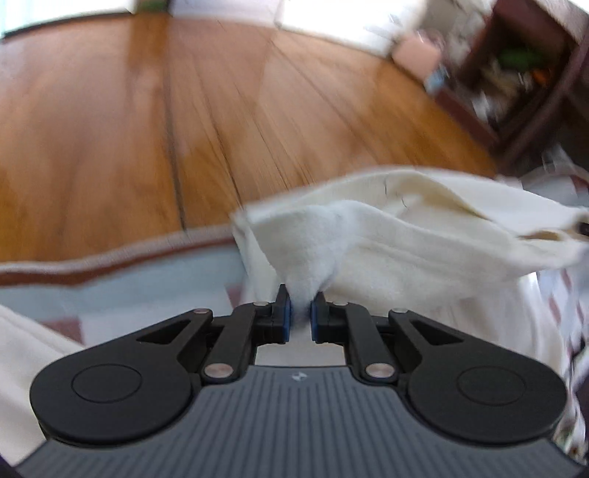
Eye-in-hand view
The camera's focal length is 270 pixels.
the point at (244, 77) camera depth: 49 cm
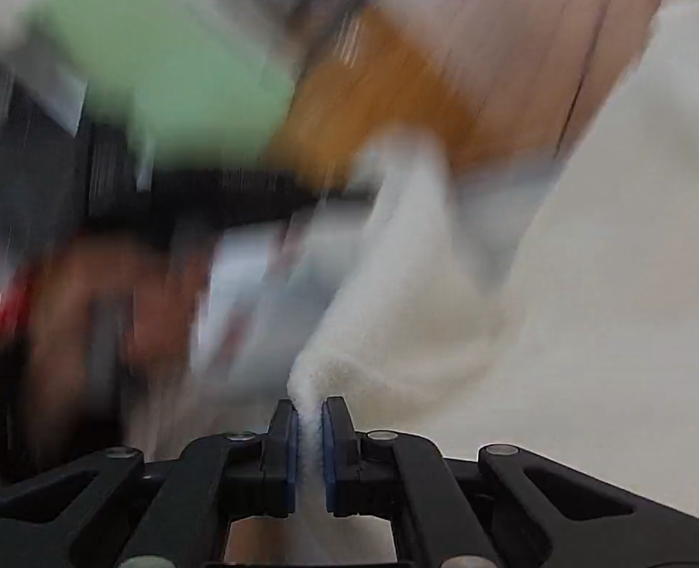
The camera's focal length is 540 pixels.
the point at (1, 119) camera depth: 80 cm
